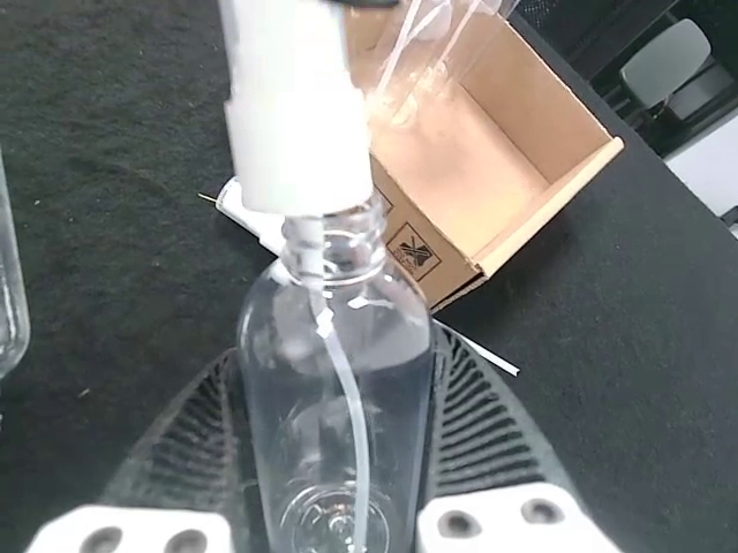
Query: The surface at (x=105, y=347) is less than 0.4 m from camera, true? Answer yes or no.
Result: yes
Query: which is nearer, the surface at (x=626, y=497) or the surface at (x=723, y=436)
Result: surface at (x=626, y=497)
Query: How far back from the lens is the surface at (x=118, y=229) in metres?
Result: 0.211
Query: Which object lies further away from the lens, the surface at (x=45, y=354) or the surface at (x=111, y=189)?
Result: surface at (x=111, y=189)
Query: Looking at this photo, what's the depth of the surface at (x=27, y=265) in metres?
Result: 0.192
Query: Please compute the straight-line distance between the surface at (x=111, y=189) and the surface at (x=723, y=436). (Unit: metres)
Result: 0.343
